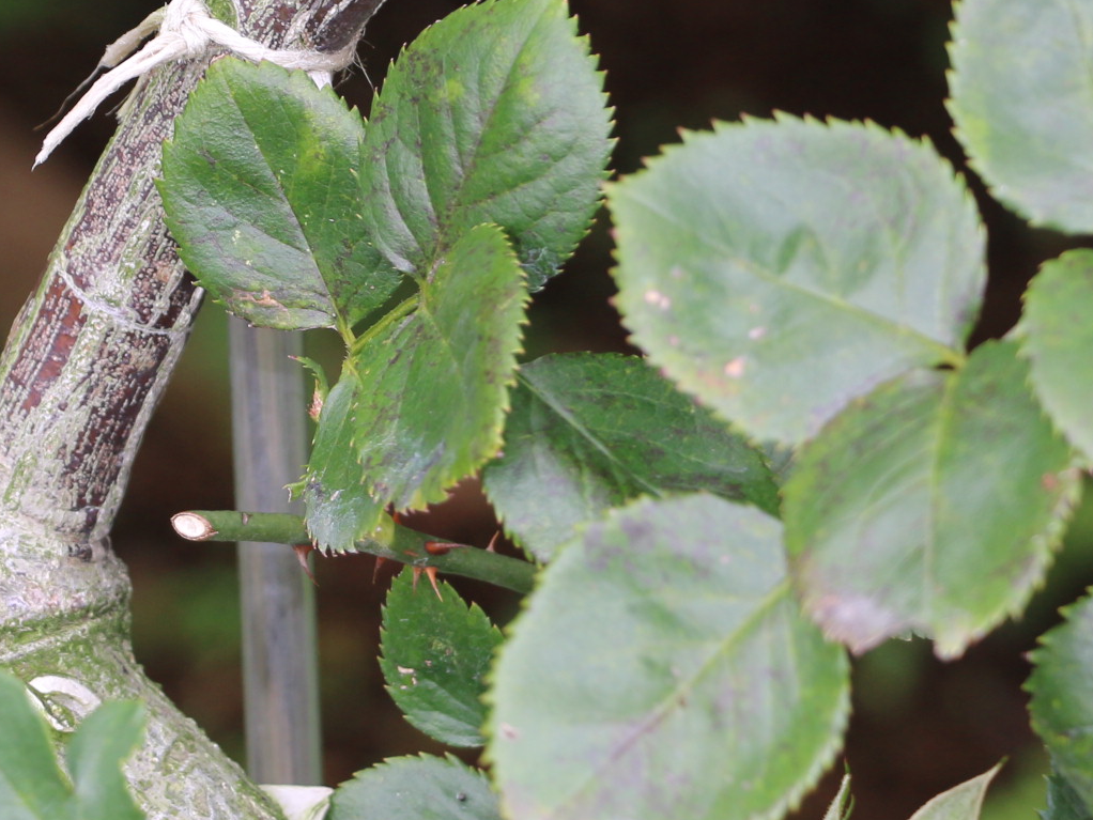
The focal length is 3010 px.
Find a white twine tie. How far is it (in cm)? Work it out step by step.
Position in the image: (183, 43)
Edges: (30, 163), (352, 48)
Size in pixels = sqrt((352 - 30)**2 + (163 - 48)**2) = 342 px
Actual size ~ 4.8 cm
Distance = focal length * actual size / size in pixels = 3010 * 4.8 / 342 = 42.2 cm
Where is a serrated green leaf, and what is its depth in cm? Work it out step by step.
Position in the image: (795, 265)
Edges: (618, 279), (982, 253)
Size in pixels = sqrt((982 - 618)**2 + (279 - 253)**2) = 365 px
Actual size ~ 4.2 cm
Distance = focal length * actual size / size in pixels = 3010 * 4.2 / 365 = 34.6 cm
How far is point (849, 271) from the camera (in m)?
0.35
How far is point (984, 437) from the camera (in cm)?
33.6
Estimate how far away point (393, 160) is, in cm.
39.4
